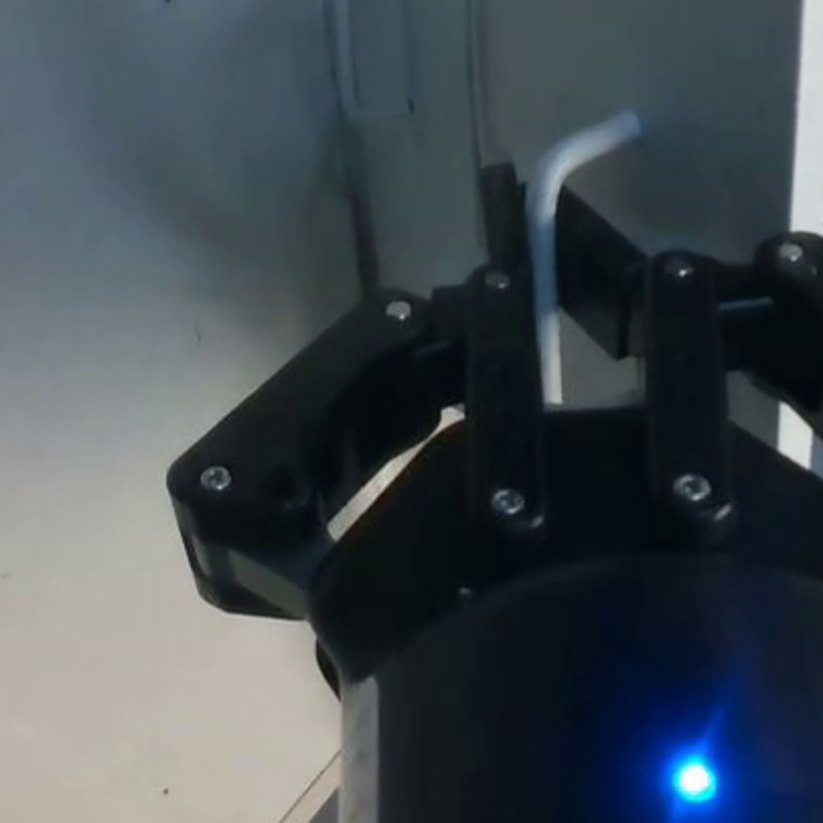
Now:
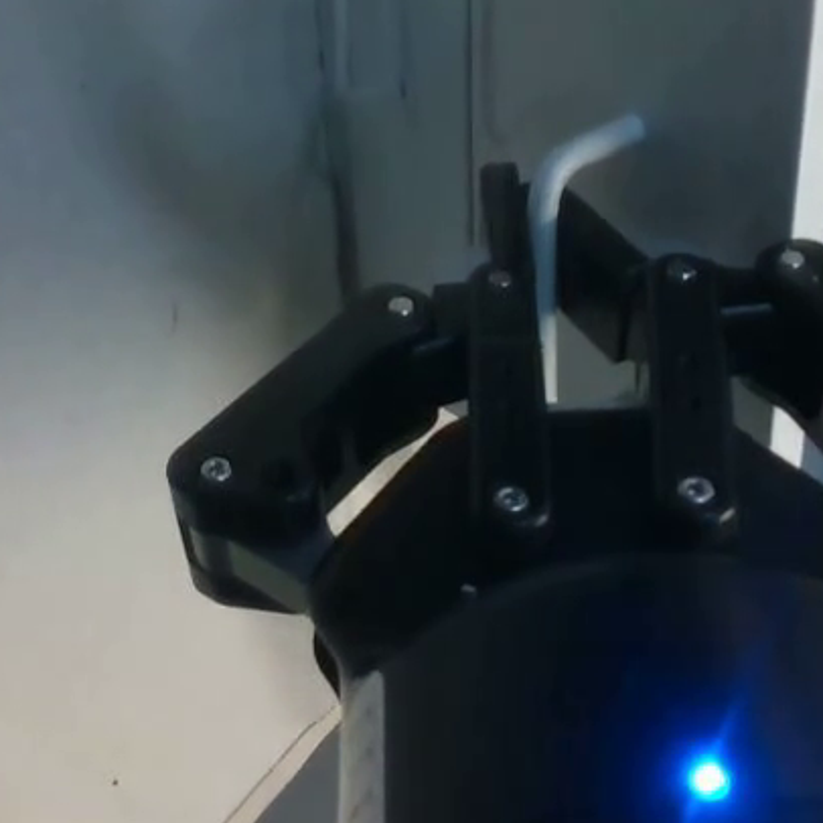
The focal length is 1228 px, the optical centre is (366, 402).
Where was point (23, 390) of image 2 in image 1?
[48, 416]
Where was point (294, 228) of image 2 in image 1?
[313, 245]
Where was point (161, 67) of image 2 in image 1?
[170, 95]
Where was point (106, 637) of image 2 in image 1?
[143, 653]
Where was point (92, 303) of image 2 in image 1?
[113, 328]
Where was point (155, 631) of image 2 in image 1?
[191, 645]
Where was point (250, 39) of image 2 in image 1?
[258, 62]
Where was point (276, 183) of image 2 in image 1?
[292, 202]
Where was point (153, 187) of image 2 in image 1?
[168, 213]
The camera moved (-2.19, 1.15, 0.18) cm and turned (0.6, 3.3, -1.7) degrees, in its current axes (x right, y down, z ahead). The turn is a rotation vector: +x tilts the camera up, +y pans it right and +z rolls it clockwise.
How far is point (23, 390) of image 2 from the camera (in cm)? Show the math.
Same point in image 1: (48, 416)
Lens distortion: small
With the camera's turn undone = (48, 416) rotated by (-0.6, -3.3, 1.7) degrees = (-29, 419)
Disparity in x = -29 − 23 = -52 px
Pixels from centre = -29 − 366 = -395 px
Depth = (focal length × move right − pixels from centre × move ahead) ÷ disparity = (1228 × (-2.19) − (-395) × 0.18) ÷ (-52) = (-2689.32 − (-71.1)) ÷ (-52) = -2618.22 ÷ (-52) = 50.4 cm
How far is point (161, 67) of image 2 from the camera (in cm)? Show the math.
Same point in image 1: (170, 95)
Lens distortion: small
With the camera's turn undone = (170, 95) rotated by (-0.6, -3.3, 1.7) degrees = (106, 99)
Disparity in x = 106 − 161 = -55 px
Pixels from centre = 106 − 366 = -260 px
Depth = (focal length × move right − pixels from centre × move ahead) ÷ disparity = (1228 × (-2.19) − (-260) × 0.18) ÷ (-55) = (-2689.32 − (-46.8)) ÷ (-55) = -2642.52 ÷ (-55) = 48.0 cm
